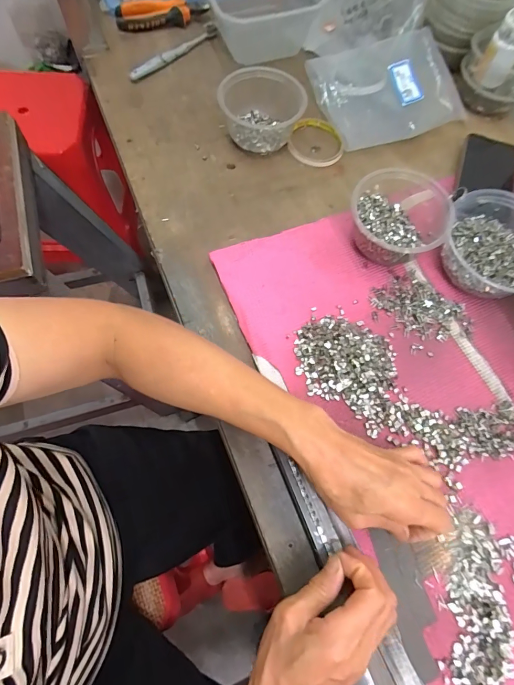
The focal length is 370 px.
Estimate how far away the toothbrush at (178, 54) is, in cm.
59.2
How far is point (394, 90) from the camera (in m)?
0.547
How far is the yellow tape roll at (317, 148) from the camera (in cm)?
54.3
